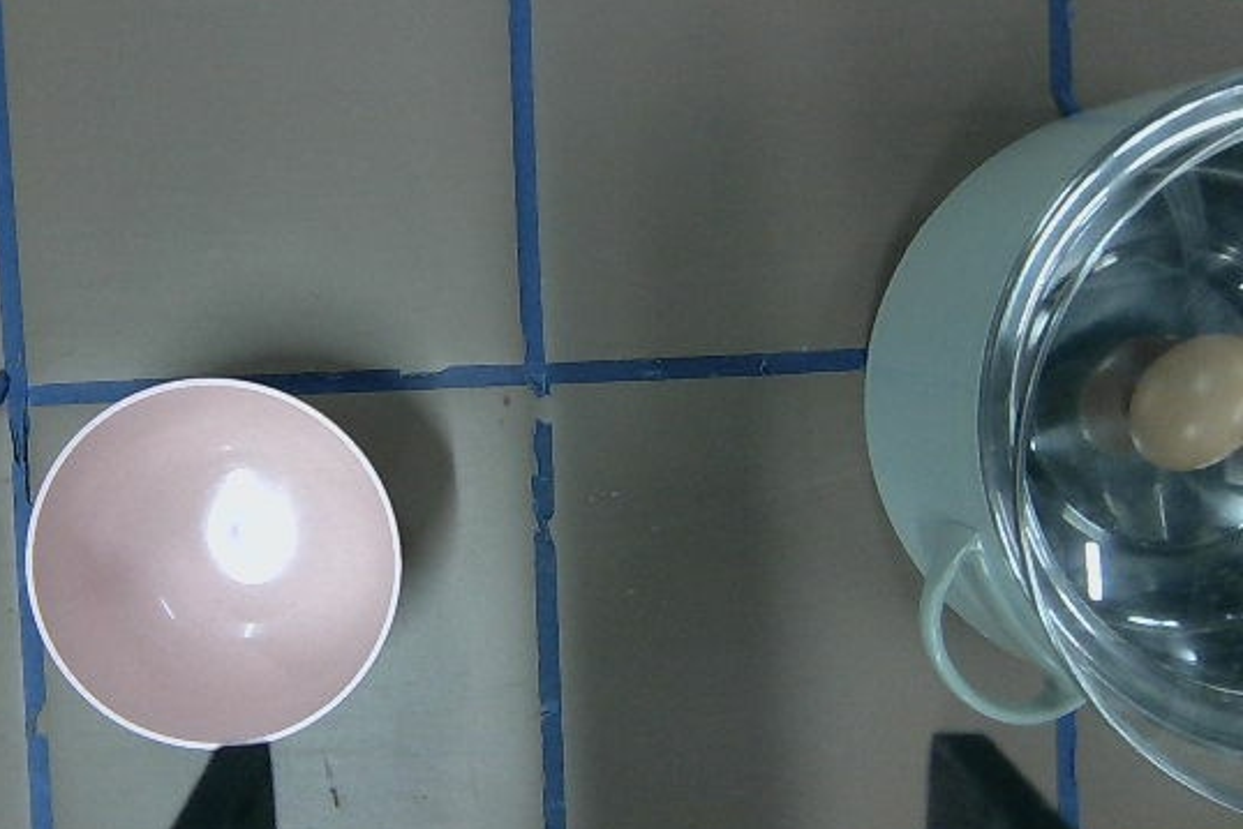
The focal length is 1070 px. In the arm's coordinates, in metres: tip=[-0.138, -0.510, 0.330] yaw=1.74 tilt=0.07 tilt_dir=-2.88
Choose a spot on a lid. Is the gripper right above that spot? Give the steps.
Lid: pixel (1112, 379)
Where the gripper would land: (542, 480)
Offset right in the image ≈ 0.227 m
Offset up in the image ≈ 0.045 m
Image right, in the arm's axes = (cos(yaw), sin(yaw)) = (cos(1.74), sin(1.74)) = (-0.168, 0.986)
Image up, in the arm's axes = (-sin(yaw), cos(yaw)) = (-0.986, -0.168)
Move = offset right · image right + offset up · image up = 0.227 · (-0.168, 0.986) + 0.045 · (-0.986, -0.168) = (-0.083, 0.216) m
Target = tip + move = (-0.138, -0.510) + (-0.083, 0.216) = (-0.221, -0.294) m
Length of the move = √((-0.083)² + 0.216²) = 0.231 m
Lined up (within 0.02 m)? 0.231 ≥ 0.02, so no
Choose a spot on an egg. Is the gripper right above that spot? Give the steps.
Egg: pixel (1188, 391)
Where the gripper would land: (542, 480)
Offset right in the image ≈ 0.230 m
Offset up in the image ≈ 0.043 m
Image right, in the arm's axes = (cos(yaw), sin(yaw)) = (cos(1.74), sin(1.74)) = (-0.168, 0.986)
Image up, in the arm's axes = (-sin(yaw), cos(yaw)) = (-0.986, -0.168)
Move = offset right · image right + offset up · image up = 0.230 · (-0.168, 0.986) + 0.043 · (-0.986, -0.168) = (-0.081, 0.220) m
Target = tip + move = (-0.138, -0.510) + (-0.081, 0.220) = (-0.219, -0.290) m
Length of the move = √((-0.081)² + 0.220²) = 0.234 m
Lined up (within 0.02 m)? 0.234 ≥ 0.02, so no
